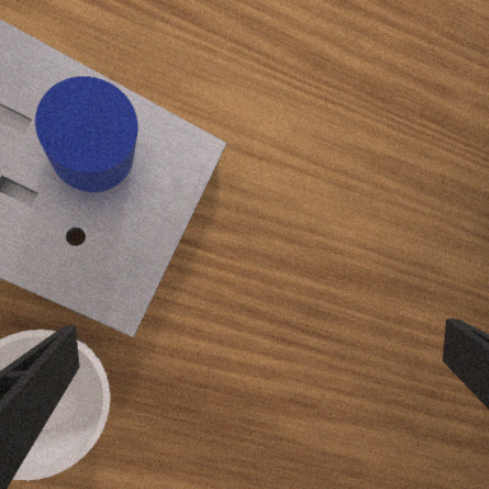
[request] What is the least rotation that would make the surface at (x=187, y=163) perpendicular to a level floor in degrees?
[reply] 90
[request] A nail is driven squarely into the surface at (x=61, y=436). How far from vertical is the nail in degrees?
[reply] 46
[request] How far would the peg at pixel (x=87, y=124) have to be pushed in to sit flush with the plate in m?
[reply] 0.051
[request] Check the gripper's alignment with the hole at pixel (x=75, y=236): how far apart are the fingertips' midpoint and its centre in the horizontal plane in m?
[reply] 0.081
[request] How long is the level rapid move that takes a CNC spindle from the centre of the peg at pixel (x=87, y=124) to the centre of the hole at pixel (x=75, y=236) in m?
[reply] 0.054
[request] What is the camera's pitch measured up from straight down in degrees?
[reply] 17
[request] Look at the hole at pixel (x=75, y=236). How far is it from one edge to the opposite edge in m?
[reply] 0.012
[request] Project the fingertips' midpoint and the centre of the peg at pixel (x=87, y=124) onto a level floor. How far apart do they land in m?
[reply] 0.116
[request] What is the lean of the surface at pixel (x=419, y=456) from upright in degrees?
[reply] 90
